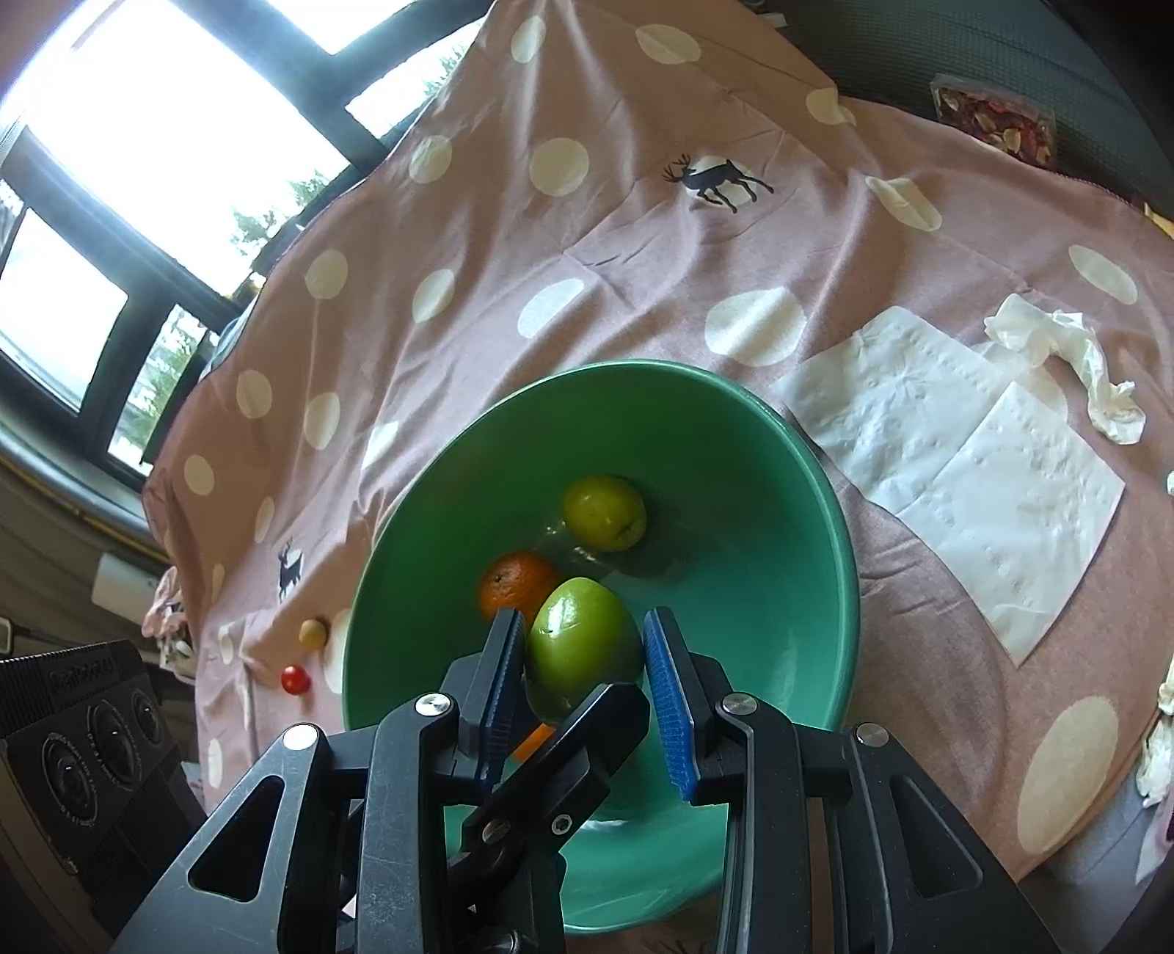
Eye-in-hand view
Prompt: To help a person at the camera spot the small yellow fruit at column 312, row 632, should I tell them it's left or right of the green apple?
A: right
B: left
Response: B

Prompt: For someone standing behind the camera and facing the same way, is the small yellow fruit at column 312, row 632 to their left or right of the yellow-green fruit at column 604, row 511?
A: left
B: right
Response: A

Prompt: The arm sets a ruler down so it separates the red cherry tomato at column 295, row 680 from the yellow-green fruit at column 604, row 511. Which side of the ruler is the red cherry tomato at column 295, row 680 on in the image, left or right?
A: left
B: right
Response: A

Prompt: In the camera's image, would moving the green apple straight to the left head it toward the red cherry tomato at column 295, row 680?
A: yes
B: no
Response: A

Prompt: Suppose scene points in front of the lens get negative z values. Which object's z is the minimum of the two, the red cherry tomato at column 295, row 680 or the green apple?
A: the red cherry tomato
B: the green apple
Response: A

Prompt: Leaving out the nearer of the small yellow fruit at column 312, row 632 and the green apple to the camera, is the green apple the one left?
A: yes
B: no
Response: B

